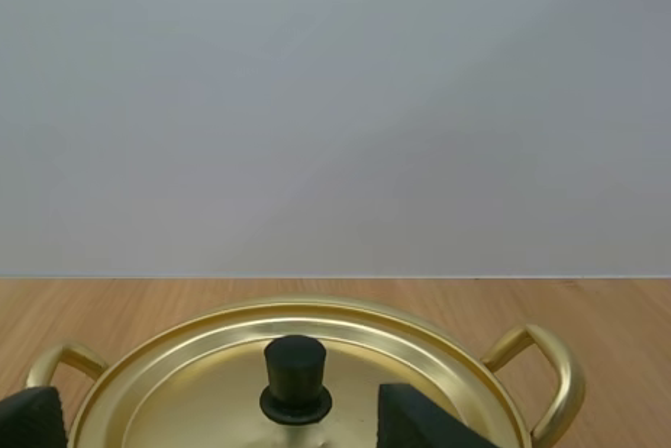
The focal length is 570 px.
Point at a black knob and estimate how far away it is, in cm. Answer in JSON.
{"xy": [294, 397], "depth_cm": 20.4}
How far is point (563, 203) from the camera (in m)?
0.407
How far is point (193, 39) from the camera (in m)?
0.360
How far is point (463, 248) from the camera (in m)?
0.430
